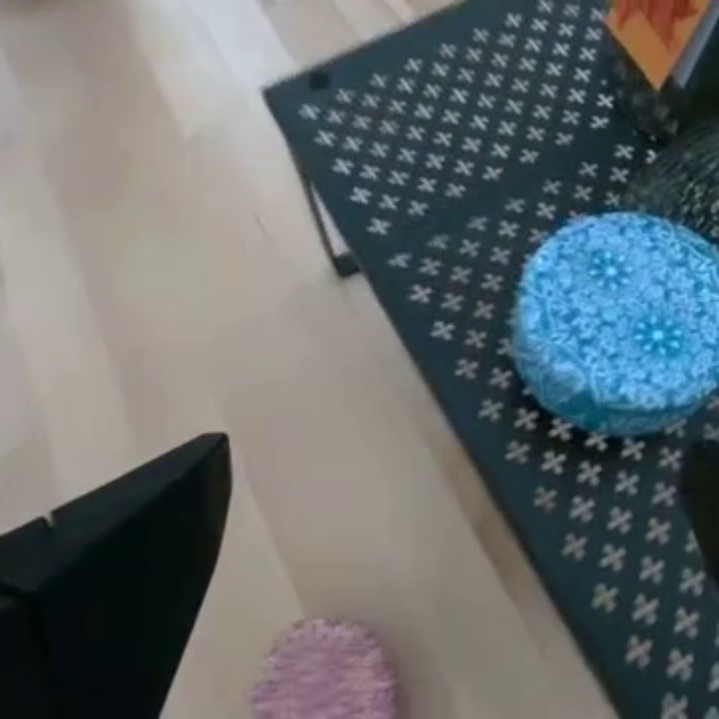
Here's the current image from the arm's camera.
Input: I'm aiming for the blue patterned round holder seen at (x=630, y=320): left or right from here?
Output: right
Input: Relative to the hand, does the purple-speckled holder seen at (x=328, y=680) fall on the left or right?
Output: left
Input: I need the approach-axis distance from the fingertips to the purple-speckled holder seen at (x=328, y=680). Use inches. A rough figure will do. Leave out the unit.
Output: 4
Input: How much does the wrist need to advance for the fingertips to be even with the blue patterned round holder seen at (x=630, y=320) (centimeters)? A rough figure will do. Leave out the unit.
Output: 7
